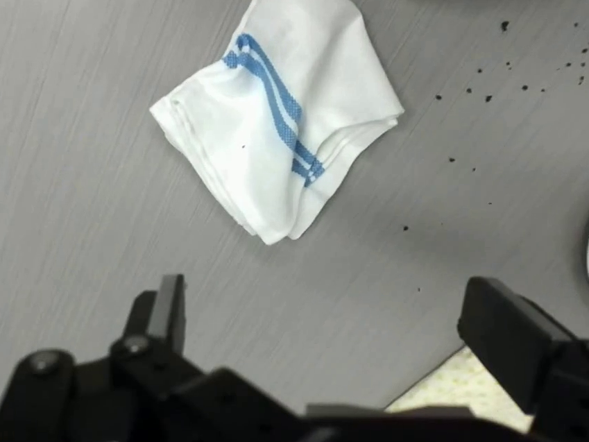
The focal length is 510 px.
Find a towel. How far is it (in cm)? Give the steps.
Location: (279, 117)
Edges: (209, 189), (363, 19)
Span in the image = √((363 - 209)² + (189 - 19)²) = 229 px
Actual span ≈ 17.1 cm
Distance from the camera = focal length × actual span / span in the image = 510 × 17.1 / 229 = 38.1 cm
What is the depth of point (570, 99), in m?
0.397
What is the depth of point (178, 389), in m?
0.094
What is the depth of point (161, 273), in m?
0.461
